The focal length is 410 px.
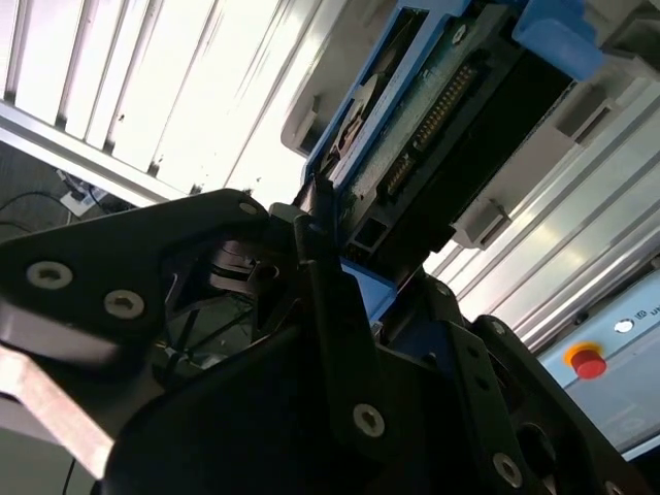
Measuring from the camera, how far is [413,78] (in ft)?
0.418

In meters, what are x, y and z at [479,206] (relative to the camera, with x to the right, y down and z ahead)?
(0.132, -0.034, 0.357)

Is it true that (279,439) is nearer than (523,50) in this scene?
Yes

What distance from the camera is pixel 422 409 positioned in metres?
0.081

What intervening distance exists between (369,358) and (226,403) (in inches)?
1.07

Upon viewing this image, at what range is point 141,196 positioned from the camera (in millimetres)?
371

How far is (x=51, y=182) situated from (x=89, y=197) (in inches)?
5.20

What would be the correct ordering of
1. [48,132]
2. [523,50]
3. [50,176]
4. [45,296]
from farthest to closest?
[50,176]
[48,132]
[523,50]
[45,296]

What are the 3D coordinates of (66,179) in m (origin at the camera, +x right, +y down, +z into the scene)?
(-0.806, -0.202, 1.249)

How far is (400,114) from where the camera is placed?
4.96 inches

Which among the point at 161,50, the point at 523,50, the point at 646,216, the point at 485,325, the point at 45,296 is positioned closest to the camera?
the point at 45,296

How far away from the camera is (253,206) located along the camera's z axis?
11.2 centimetres

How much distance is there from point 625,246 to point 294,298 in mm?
416

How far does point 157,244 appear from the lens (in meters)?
0.083

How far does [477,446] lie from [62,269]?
0.252ft

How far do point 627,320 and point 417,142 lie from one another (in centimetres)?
39.8

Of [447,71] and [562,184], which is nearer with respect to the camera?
[447,71]

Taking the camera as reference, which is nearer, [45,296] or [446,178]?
[45,296]

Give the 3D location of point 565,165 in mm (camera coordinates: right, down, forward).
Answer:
(203, -68, 347)

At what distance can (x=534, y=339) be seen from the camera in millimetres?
455

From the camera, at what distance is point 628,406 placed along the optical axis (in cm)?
46.7

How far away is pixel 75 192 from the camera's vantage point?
4.157 ft
